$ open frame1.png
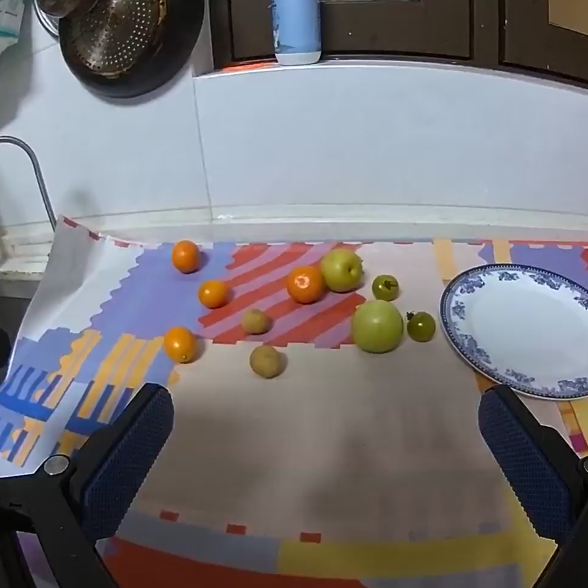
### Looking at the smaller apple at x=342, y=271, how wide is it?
1.8 in

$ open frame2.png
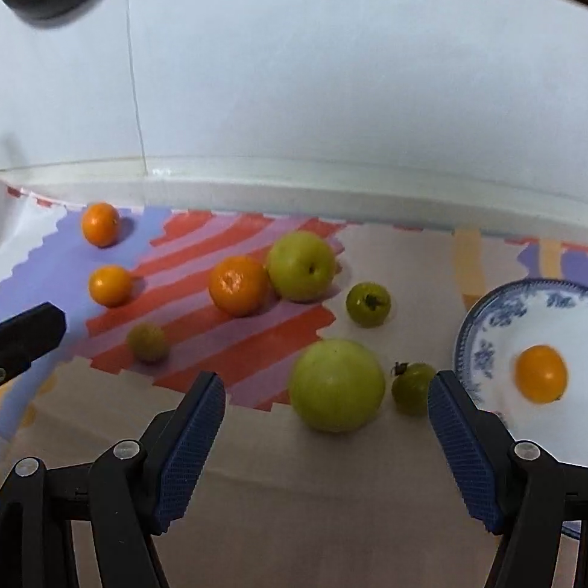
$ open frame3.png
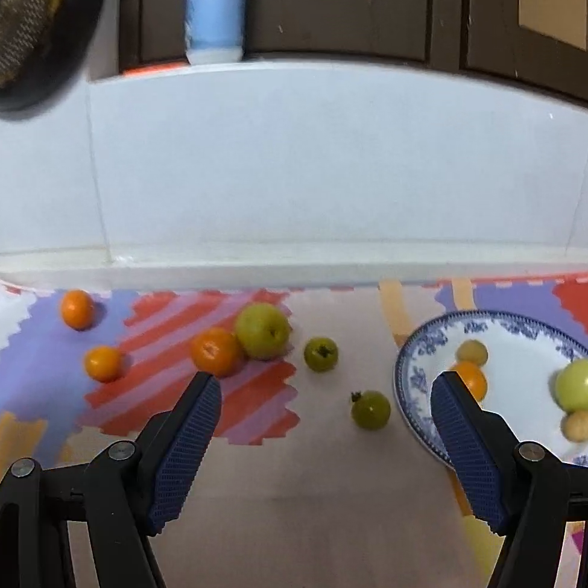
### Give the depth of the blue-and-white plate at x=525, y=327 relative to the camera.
13.8 in

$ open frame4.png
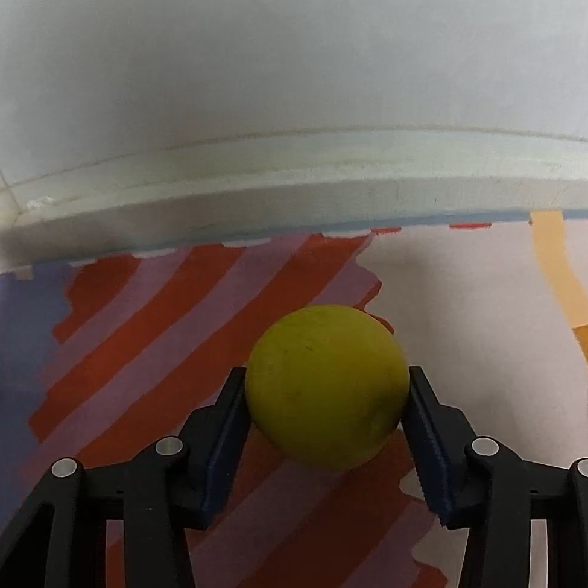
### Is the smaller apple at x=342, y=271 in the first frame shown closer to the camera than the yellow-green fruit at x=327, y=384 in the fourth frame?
no

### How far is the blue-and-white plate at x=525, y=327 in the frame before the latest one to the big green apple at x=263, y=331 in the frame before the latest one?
10.5 in

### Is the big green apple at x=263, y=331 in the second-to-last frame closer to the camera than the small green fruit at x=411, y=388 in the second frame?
no

